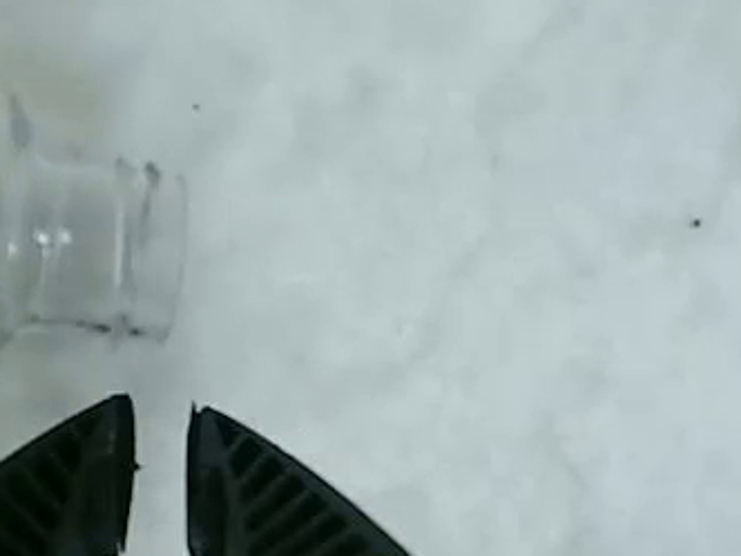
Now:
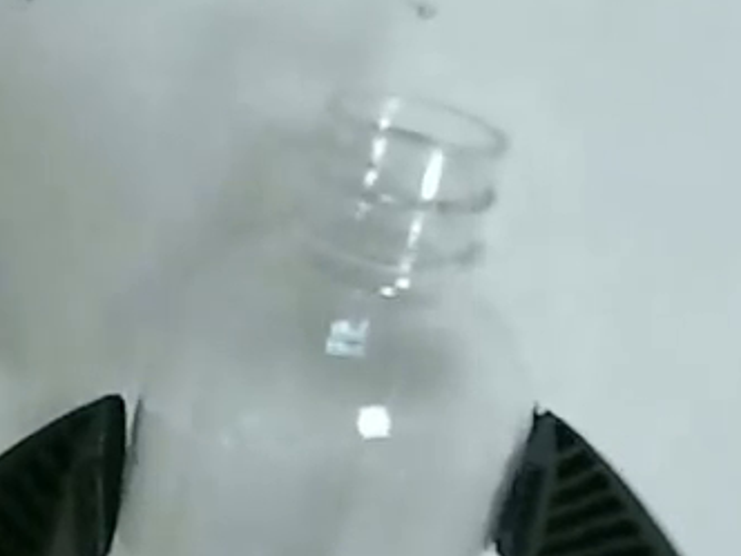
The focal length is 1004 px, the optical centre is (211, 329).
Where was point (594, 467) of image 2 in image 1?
on the gripper
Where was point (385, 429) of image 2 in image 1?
out of view
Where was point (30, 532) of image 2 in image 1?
on the gripper
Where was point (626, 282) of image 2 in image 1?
out of view
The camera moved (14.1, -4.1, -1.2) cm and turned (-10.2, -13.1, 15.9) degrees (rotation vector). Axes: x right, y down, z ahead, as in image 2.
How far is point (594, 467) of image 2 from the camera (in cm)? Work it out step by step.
Same point in image 1: it moves with the camera, so can't triangulate
Estimated depth ≈ 11.9 cm
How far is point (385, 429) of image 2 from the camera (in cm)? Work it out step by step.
Same point in image 1: out of view, so can't triangulate
Estimated depth ≈ 14.4 cm
